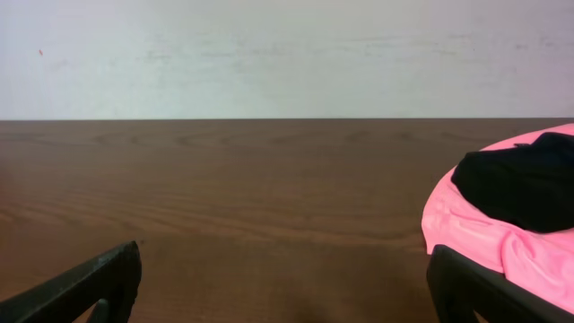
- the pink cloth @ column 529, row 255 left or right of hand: right
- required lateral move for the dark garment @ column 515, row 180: right
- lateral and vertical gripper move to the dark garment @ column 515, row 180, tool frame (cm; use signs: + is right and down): [28.5, 10.0]
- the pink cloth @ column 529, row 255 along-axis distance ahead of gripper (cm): 15.0
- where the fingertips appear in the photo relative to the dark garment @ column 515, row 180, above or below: below
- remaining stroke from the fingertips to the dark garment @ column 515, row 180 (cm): 24.5
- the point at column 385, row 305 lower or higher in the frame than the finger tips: lower
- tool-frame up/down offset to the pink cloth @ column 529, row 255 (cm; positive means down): 13.3
